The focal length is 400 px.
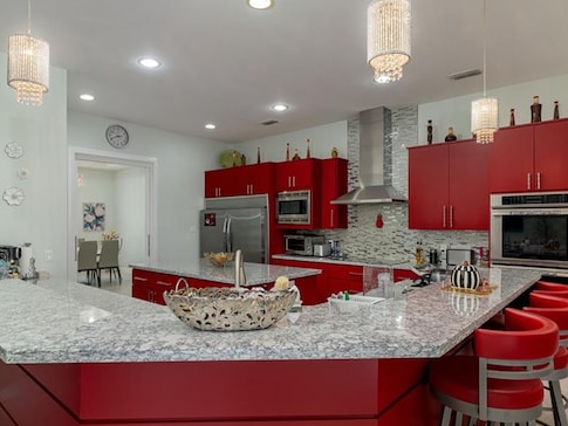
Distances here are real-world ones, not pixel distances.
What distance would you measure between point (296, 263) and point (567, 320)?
359 centimetres

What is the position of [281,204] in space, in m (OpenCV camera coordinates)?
(-0.04, -0.12, 5.85)

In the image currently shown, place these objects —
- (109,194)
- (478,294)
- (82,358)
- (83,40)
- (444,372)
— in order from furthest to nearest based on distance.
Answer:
(109,194) → (83,40) → (478,294) → (444,372) → (82,358)

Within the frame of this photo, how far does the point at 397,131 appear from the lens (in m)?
5.15

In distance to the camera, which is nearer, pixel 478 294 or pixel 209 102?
pixel 478 294

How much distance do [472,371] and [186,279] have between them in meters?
2.60

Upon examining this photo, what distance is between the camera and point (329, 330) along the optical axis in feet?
4.40

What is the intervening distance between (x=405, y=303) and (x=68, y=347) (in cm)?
145

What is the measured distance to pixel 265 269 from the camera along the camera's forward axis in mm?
3984

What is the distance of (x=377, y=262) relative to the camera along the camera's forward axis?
4961mm

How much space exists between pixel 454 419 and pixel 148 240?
4.92m

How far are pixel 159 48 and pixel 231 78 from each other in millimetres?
850

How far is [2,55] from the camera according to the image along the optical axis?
10.8ft

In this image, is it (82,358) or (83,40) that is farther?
(83,40)

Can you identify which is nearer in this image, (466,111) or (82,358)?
(82,358)

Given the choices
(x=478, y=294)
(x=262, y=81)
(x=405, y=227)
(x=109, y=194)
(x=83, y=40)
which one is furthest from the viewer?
(x=109, y=194)

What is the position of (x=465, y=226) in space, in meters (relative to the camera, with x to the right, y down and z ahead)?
(1.89, 0.14, 4.30)

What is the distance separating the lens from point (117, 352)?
1.11 meters

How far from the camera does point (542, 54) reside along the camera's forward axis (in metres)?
3.50

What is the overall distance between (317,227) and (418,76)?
7.75ft

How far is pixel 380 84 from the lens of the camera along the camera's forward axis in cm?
419

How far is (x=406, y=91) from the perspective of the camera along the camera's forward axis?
443cm

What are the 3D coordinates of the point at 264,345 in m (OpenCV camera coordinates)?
(-0.06, 0.38, 1.16)
